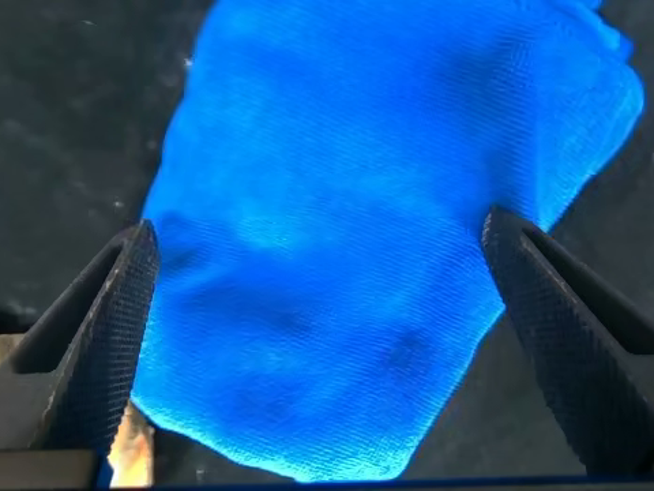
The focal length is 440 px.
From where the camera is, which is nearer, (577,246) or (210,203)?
(210,203)

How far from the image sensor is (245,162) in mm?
118

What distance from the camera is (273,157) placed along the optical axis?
11.7 centimetres

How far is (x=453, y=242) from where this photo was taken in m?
0.128

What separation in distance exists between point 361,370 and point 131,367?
66mm

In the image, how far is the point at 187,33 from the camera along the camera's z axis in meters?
0.126

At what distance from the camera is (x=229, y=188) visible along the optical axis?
120 millimetres

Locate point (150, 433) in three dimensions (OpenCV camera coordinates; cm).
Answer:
(-6.9, 7.3, 16.5)

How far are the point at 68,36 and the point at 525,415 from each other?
0.226 m

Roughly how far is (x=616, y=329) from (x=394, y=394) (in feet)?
0.218

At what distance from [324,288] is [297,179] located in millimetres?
32

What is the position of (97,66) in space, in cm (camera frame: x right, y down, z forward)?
(-6.9, -5.4, 12.5)

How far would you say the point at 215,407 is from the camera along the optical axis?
0.127 m

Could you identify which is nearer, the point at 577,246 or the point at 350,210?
the point at 350,210

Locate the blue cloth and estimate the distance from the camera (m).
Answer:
[375, 217], 0.124 m

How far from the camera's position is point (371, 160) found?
0.118 metres

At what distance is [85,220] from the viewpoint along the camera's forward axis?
0.139 meters
